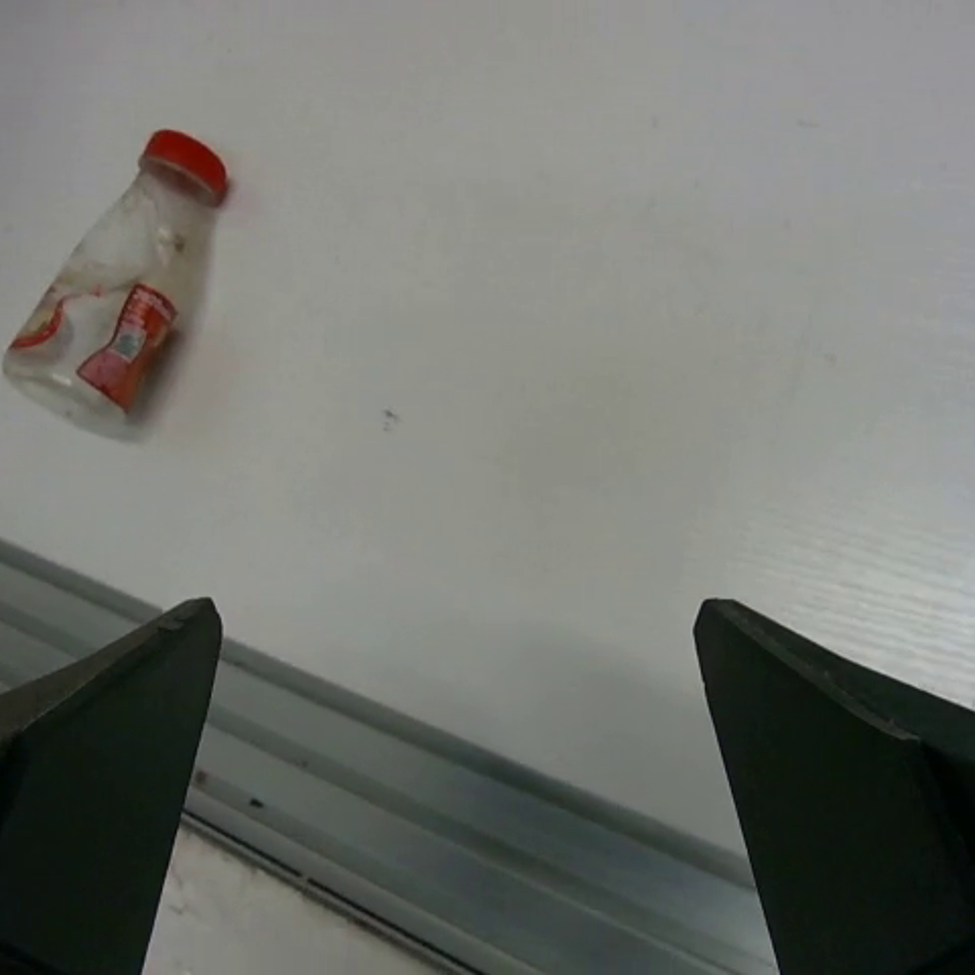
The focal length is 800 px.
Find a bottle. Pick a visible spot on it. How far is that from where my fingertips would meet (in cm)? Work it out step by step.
Where the fingertips would meet: at (454, 619), depth: about 14.9 cm
Bottle: at (82, 356), depth: about 35.8 cm
Forward = object depth - fingertip depth = 35.8 - 14.9 = 20.9 cm
Right of the fingertips: about -17.0 cm
Down from the fingertips: about -8.5 cm
Straight-line distance = sqrt(forward^2 + right^2 + down^2) = sqrt(20.9^2 + (-17.0)^2 + (-8.5)^2) = 28.2 cm
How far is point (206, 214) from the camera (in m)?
0.405
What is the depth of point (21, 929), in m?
0.085
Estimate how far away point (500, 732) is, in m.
0.304
